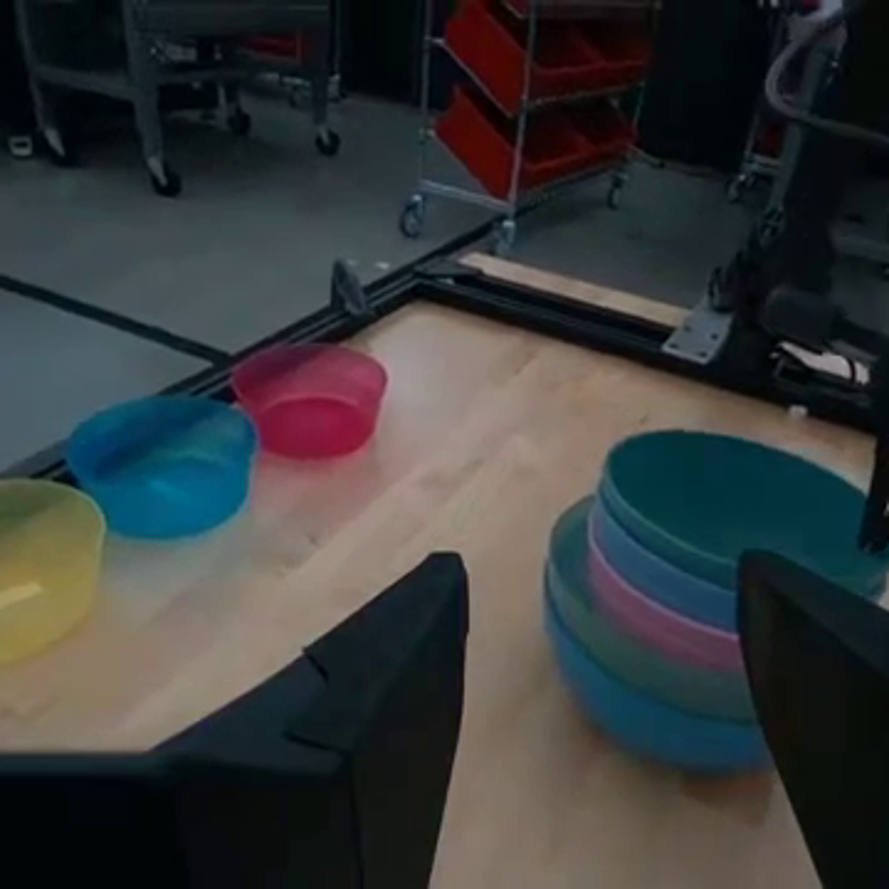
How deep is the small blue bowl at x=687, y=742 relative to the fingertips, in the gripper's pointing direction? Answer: About 19.7 centimetres.
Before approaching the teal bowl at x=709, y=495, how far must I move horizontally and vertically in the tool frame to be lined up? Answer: Right by 8.6 centimetres and down by 11.6 centimetres.
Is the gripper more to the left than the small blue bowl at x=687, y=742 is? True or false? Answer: True.
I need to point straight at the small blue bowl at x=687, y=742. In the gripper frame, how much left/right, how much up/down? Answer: Right by 5.9 centimetres and down by 19.0 centimetres.
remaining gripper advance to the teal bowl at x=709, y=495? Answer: About 30.8 centimetres.
